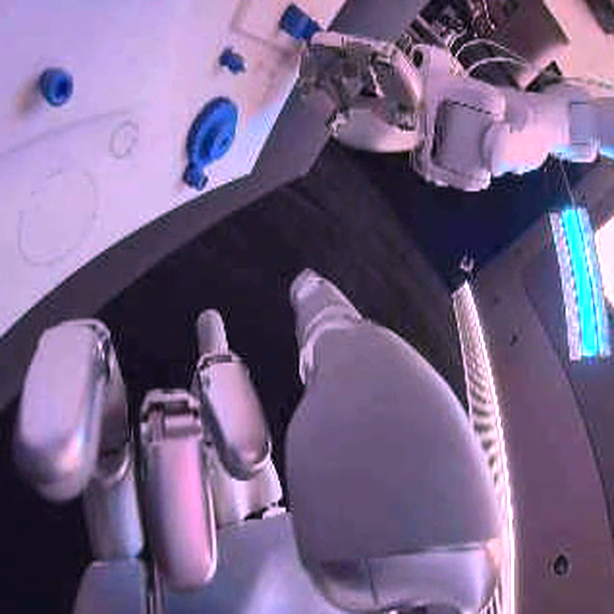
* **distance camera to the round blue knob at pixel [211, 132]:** 0.22 metres.
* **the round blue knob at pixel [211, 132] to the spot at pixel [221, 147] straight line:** 0.02 metres.
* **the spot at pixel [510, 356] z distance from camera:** 1.73 metres.
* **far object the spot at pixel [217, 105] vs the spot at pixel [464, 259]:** The spot at pixel [464, 259].
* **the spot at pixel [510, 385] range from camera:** 1.58 metres.
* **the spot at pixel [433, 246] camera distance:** 2.52 metres.
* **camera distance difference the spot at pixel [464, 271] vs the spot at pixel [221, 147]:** 2.31 metres.
